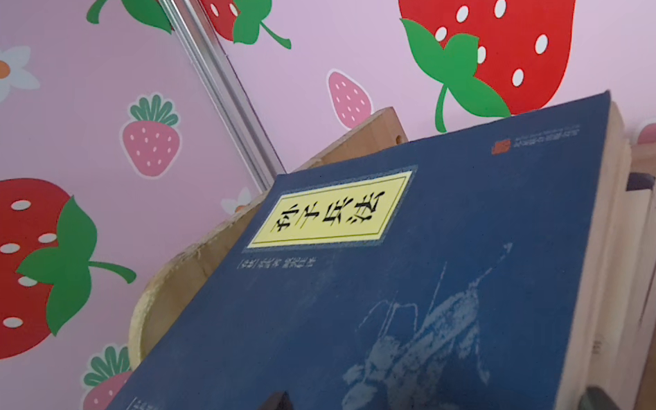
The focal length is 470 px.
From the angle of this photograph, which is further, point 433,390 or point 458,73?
point 458,73

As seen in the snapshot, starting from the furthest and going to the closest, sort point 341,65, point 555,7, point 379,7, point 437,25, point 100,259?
point 100,259 > point 341,65 > point 379,7 > point 437,25 > point 555,7

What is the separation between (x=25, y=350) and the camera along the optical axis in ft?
1.922

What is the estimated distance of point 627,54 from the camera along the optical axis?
11.39 inches

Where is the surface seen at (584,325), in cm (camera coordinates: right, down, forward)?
(5.4, 2.4, 9.0)

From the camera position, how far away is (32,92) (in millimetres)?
583

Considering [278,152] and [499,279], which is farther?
[278,152]

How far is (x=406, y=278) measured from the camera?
0.453 feet

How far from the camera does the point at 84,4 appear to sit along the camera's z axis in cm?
60.6

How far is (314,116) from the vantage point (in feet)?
1.980

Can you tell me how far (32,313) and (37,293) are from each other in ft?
0.063

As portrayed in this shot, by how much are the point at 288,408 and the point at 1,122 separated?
0.584 meters

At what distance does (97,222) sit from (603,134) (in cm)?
60.4

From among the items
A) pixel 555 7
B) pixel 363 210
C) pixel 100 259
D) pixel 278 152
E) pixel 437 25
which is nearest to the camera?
pixel 363 210

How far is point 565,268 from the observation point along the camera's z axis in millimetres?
98

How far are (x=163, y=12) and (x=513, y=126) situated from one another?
612 millimetres

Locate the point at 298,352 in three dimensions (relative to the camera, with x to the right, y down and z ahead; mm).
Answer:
(-7, 41, 153)

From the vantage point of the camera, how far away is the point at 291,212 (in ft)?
0.744

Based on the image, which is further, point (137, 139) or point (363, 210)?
point (137, 139)

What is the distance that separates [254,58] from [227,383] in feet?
1.698

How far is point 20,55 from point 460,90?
475 millimetres

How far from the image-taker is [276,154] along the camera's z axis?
2.328ft

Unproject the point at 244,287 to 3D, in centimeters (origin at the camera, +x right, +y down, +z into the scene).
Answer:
(-3.1, 3.0, 20.9)
